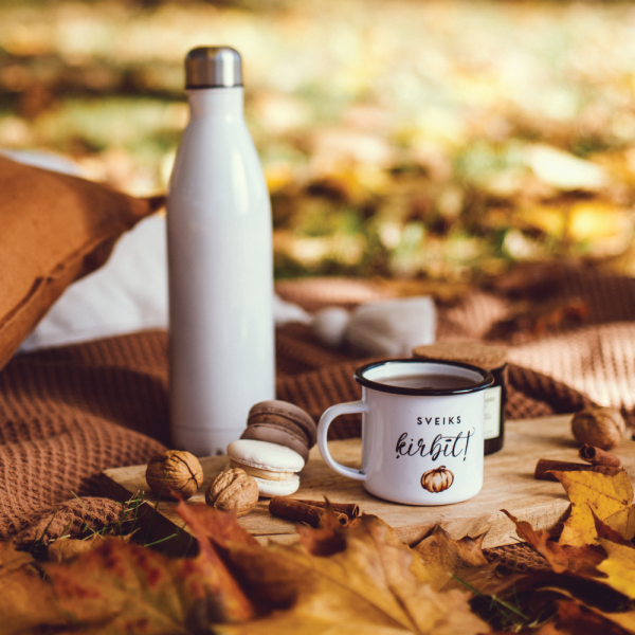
longest extent of the brown macaron located at (282,425) (inches): 1.8
the bottle's silver cap located at (213,68) - width (inches): 1.5
width across the white thermos bottle located at (218,262) (inches): 2.7
the white enamel mug located at (417,430) - width (inches): 3.8
camera range to the white enamel mug located at (417,430) (inches): 26.1
